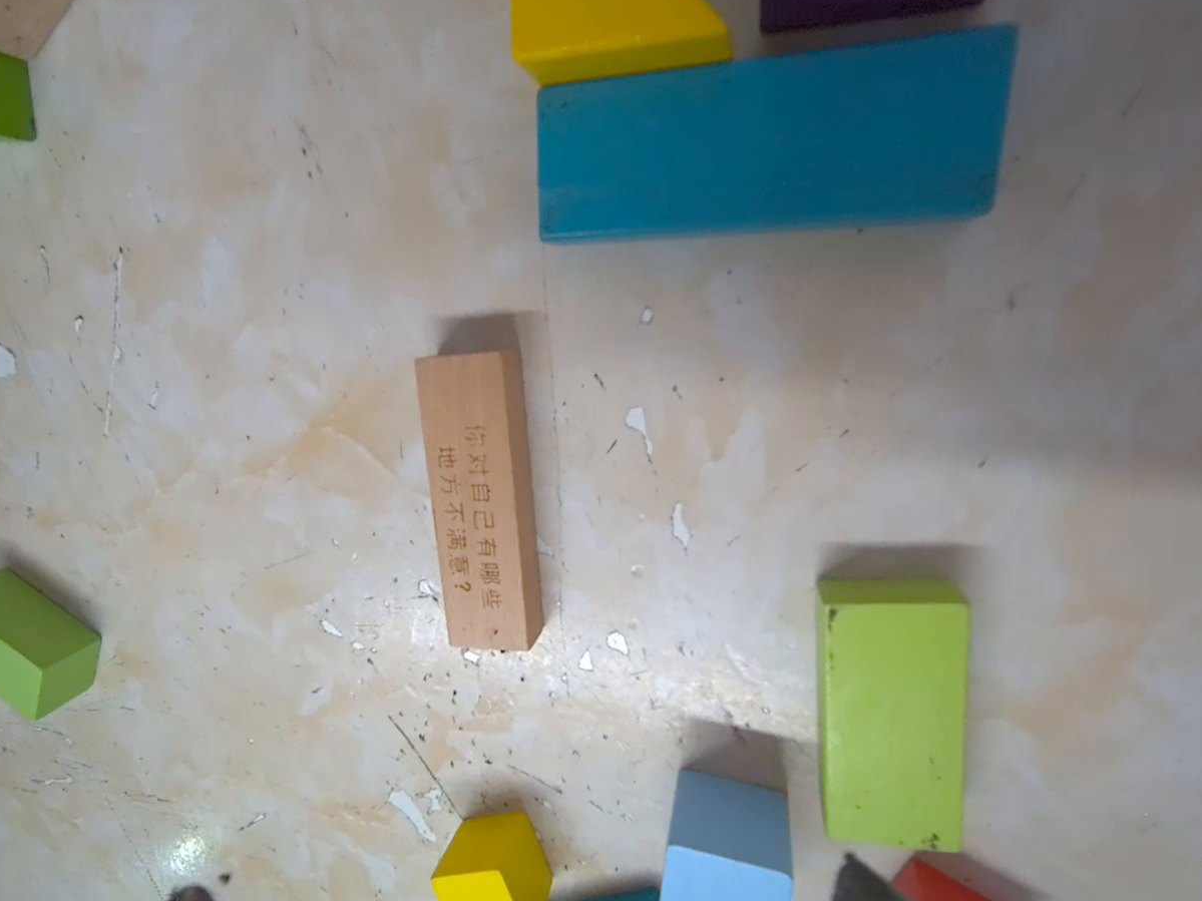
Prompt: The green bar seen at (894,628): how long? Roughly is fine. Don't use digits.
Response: sixty-two millimetres

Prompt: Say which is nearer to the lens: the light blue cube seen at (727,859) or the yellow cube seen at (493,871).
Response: the light blue cube

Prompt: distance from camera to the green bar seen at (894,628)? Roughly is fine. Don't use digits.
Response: one hundred fifty-three millimetres

